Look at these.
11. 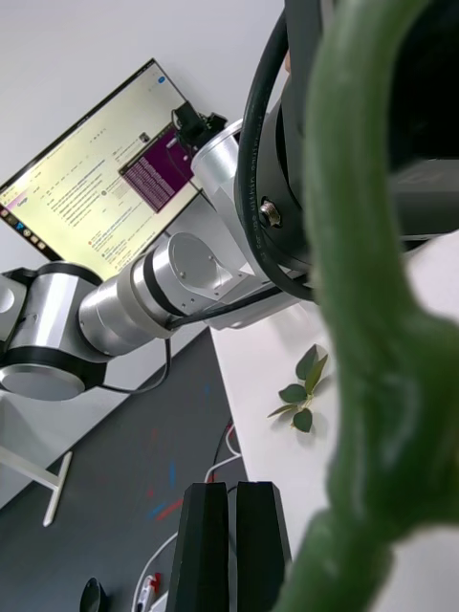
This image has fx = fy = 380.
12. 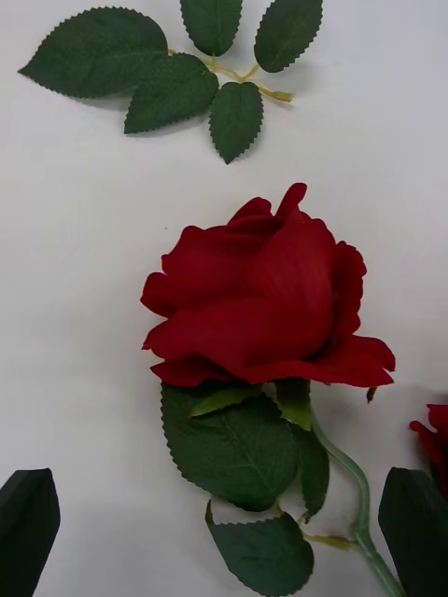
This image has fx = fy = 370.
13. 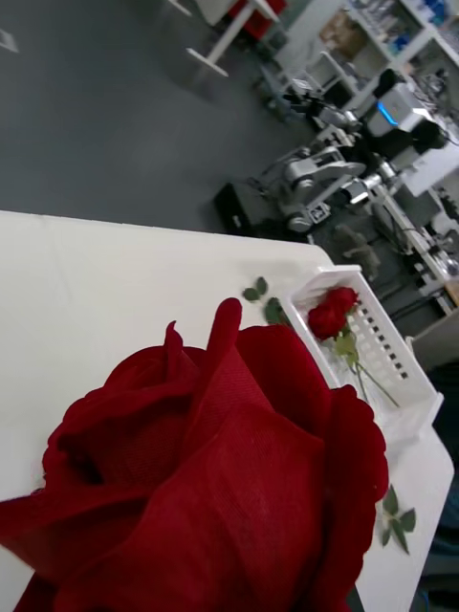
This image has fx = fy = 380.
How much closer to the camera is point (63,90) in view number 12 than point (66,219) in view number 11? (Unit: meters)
1.59

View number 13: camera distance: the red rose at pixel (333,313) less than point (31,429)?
no

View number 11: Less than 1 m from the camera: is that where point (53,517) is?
no

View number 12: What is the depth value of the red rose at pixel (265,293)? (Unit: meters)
0.11

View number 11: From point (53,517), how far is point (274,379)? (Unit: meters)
2.55

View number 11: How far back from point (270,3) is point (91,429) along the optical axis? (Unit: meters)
0.94

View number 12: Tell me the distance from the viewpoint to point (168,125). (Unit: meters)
0.19

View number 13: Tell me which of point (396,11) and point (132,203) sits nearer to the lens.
point (132,203)

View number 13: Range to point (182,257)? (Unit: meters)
0.66

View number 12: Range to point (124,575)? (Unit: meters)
0.14

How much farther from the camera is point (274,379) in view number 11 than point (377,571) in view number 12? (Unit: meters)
0.45

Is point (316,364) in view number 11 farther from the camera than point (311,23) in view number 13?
no

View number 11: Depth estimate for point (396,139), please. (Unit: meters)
0.08

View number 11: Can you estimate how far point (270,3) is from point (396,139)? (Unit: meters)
2.52

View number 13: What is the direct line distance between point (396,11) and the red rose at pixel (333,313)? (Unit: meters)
6.39

